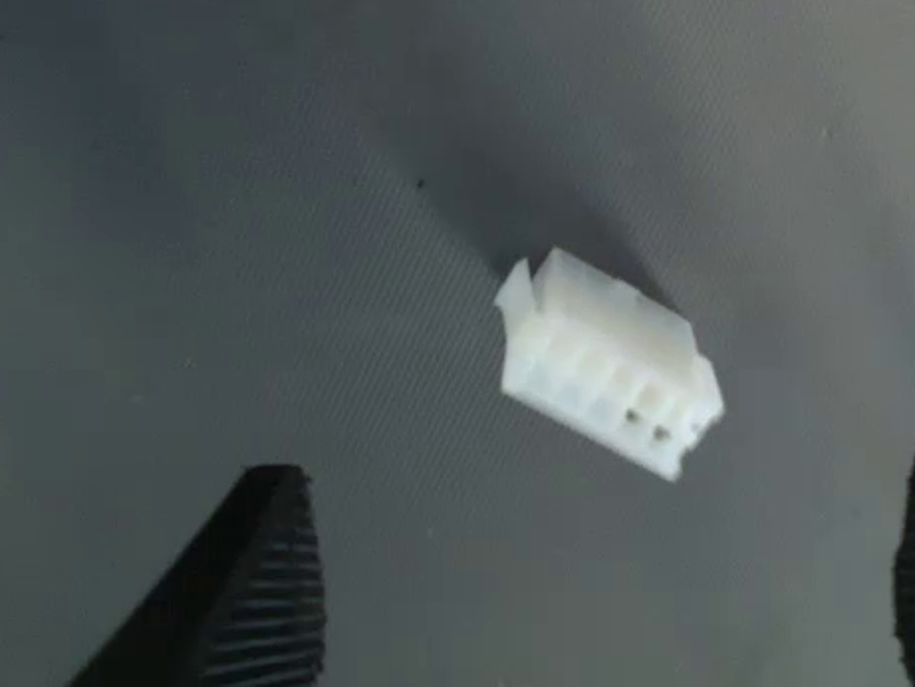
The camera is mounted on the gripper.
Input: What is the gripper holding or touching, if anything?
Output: The gripper doesn't appear to be holding anything.
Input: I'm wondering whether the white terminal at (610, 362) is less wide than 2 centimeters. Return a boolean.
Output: false
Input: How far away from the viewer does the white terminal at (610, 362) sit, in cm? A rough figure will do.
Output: roughly 14 centimeters
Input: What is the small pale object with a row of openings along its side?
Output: a white plastic connector housing
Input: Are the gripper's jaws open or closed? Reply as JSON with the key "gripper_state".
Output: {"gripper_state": "open"}
